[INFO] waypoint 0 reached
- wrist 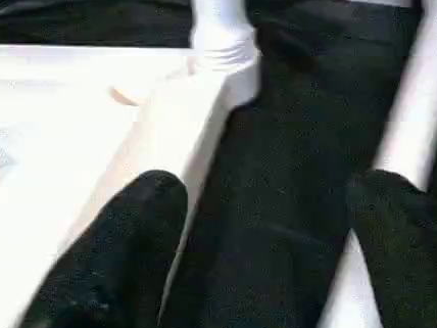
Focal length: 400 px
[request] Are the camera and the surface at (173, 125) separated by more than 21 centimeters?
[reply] yes
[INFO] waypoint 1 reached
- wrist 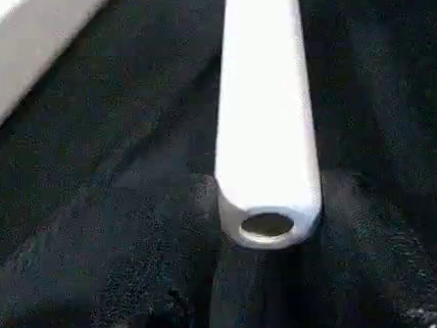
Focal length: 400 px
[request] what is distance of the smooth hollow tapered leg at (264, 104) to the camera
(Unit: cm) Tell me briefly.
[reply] Its depth is about 11.6 centimeters.
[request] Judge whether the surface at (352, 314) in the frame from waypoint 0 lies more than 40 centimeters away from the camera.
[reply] no
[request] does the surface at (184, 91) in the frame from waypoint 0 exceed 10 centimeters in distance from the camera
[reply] yes
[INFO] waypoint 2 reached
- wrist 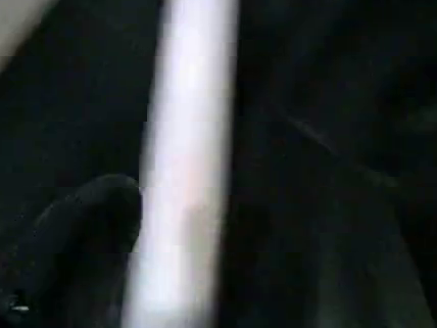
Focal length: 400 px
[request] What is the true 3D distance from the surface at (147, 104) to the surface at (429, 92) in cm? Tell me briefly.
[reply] Roughly 17.0 centimeters.
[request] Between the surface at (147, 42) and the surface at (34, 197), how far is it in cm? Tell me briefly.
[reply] Around 11.1 centimeters.
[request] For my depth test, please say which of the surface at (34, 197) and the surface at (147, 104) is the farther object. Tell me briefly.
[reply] My answer is the surface at (147, 104).
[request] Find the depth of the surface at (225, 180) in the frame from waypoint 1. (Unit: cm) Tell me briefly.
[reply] I'd say 10.5 centimeters.
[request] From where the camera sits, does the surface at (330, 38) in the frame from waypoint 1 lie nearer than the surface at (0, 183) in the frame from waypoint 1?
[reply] no
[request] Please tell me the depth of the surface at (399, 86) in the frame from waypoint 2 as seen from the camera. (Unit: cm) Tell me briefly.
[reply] Maybe 24.1 centimeters.
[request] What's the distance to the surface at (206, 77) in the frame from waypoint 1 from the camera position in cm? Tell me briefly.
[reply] The surface at (206, 77) in the frame from waypoint 1 sits about 20.9 centimeters away.
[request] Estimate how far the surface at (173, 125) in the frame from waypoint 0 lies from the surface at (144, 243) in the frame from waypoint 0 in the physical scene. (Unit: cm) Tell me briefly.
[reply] Roughly 20.7 centimeters.
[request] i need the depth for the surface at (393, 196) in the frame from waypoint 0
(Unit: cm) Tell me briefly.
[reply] Its depth is about 8.6 centimeters.
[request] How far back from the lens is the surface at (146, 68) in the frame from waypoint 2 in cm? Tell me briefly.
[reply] 23.3 centimeters, roughly.
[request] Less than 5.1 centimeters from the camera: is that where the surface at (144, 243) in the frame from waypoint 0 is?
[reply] no
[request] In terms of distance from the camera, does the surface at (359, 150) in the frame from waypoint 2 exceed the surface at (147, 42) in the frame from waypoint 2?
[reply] no
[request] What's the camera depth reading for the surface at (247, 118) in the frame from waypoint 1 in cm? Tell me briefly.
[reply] 11.3 centimeters, roughly.
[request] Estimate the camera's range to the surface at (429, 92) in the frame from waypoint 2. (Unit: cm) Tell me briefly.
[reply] The camera is 24.1 centimeters from the surface at (429, 92) in the frame from waypoint 2.
